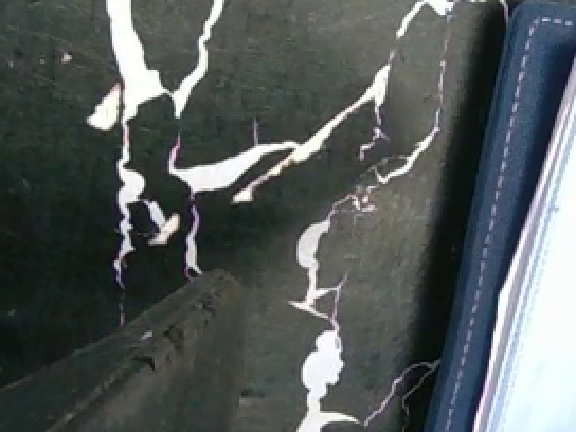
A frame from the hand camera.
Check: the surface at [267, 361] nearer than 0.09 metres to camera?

No.

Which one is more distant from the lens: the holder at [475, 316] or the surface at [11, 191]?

holder at [475, 316]

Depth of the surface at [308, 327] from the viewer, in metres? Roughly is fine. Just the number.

0.18

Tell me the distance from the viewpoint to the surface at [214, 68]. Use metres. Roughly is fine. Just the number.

0.16

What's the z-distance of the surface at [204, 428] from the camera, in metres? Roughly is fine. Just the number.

0.13

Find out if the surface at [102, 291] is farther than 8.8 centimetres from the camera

Yes.

